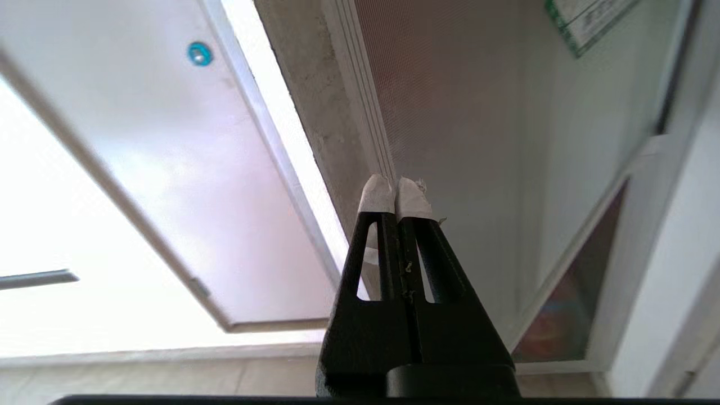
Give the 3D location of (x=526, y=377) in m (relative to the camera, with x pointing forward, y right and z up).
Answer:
(1.249, 0.571, -0.601)

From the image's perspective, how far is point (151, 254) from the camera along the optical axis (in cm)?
122.3

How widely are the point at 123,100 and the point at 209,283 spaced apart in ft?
2.348

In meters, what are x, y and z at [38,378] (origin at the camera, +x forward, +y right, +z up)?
(1.836, -1.632, -0.888)

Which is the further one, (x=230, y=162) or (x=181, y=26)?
(x=230, y=162)

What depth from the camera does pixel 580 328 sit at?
95.4 centimetres

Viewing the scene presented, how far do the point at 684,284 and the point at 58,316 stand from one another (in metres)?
2.135

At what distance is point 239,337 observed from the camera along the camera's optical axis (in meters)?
1.522

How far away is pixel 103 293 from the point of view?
1.411 m

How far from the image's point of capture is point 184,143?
95.3cm

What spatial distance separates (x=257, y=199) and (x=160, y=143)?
29.1 centimetres

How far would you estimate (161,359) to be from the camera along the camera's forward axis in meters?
1.693

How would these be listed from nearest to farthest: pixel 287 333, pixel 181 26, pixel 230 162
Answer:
1. pixel 181 26
2. pixel 230 162
3. pixel 287 333

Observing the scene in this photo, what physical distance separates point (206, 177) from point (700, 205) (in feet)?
3.513

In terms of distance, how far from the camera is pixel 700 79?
501mm

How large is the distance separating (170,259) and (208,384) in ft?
2.183

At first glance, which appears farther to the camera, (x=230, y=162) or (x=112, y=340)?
(x=112, y=340)

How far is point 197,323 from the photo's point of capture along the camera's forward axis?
4.856ft

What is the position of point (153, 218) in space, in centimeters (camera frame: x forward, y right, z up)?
(114.8, -65.4, -4.9)

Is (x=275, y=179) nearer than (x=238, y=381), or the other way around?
(x=275, y=179)

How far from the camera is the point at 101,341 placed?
1677mm

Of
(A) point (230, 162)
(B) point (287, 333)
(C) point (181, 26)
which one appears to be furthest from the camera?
(B) point (287, 333)

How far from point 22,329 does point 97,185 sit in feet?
4.068
